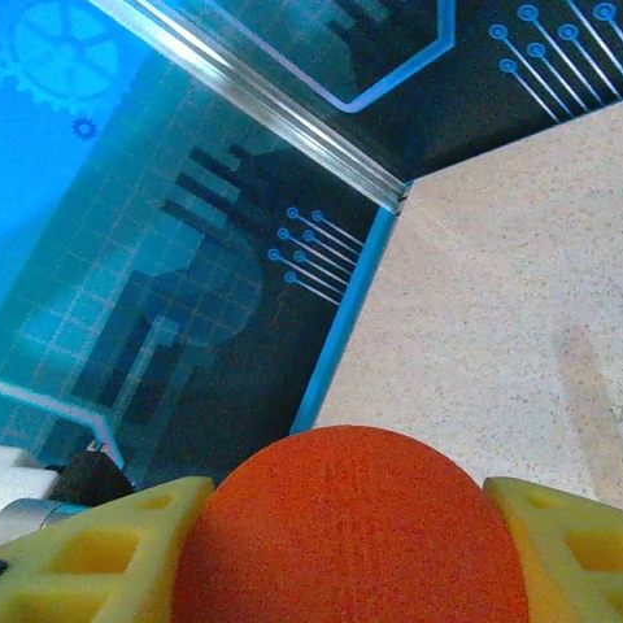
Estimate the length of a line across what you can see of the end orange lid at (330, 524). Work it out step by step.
Physical size ~ 4.6 cm
Opposite edges: (195, 524), (505, 524)
Size in pixels = 505 - 195 = 310 px
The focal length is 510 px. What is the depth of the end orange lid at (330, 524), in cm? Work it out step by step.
Distance = focal length * physical size / size in pixels = 510 * 4.6 / 310 = 7.6 cm
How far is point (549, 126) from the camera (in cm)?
60.2
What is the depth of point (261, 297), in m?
0.755
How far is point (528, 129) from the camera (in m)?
0.620
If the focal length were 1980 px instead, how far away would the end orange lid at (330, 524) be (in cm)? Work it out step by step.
Distance = focal length * physical size / size in pixels = 1980 * 4.6 / 310 = 29.4 cm
